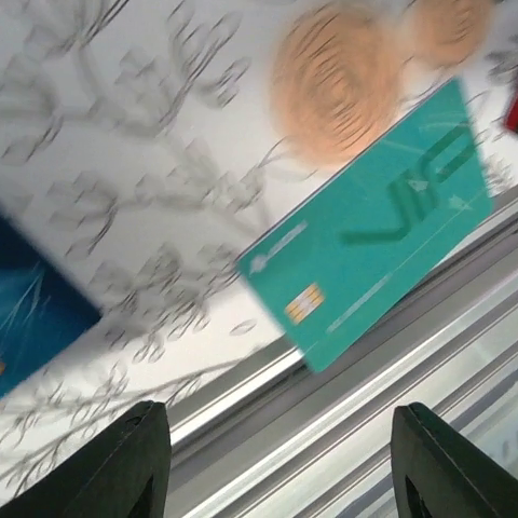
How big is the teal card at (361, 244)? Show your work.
Actual span ≈ 8.3 cm
Edges: (275, 318), (475, 149)
Span in pixels = √((475 − 275)² + (318 − 149)²) = 262 px
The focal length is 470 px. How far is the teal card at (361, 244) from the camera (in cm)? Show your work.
Depth = focal length × actual span / span in pixels = 470 × 8.3 / 262 = 14.9 cm
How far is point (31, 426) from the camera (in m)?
0.111
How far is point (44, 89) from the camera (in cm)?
8.6
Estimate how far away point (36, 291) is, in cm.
9.9
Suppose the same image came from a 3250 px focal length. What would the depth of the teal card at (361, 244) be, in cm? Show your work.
Depth = focal length × actual span / span in pixels = 3250 × 8.3 / 262 = 103.0 cm
